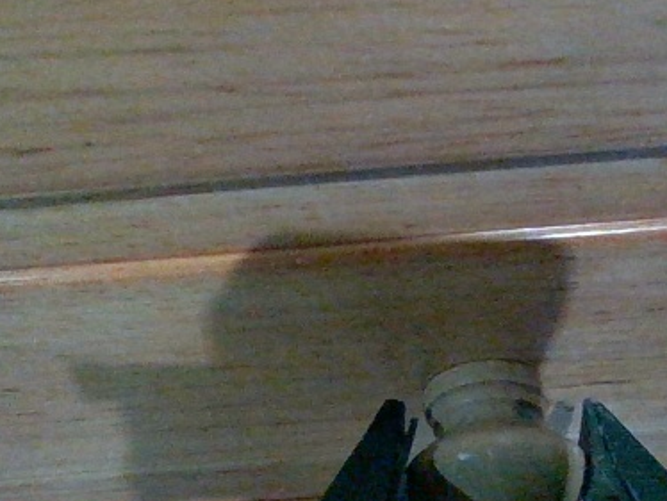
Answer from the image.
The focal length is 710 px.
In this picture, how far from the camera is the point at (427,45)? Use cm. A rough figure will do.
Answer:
6 centimeters
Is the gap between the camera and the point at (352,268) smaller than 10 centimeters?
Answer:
yes
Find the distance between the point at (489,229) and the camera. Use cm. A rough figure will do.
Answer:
8 centimeters
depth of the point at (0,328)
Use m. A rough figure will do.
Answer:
0.09 meters
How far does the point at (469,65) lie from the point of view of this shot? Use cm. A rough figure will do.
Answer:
6 centimeters
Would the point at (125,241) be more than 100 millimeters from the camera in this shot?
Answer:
no
